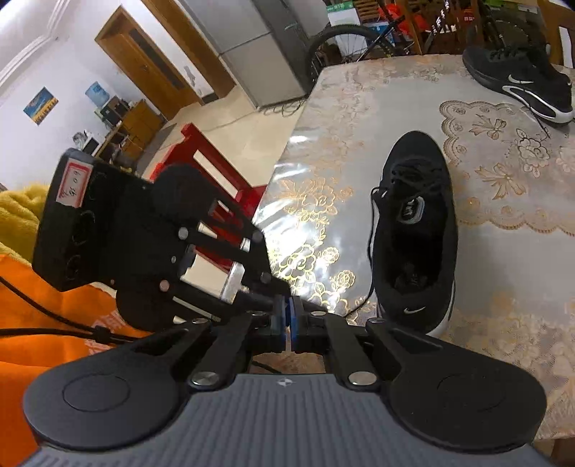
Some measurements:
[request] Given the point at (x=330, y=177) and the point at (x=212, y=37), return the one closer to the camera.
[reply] the point at (x=330, y=177)
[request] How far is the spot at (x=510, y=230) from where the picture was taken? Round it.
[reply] 0.3 m
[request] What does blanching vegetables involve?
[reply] Brief boiling, then cooling in ice water
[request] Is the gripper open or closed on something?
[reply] Open
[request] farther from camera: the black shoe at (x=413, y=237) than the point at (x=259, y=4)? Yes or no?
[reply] no
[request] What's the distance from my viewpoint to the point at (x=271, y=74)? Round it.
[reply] 1.9 m
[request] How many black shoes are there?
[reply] Two
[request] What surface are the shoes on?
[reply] They are on a shiny, pale table covering with a floral pattern.
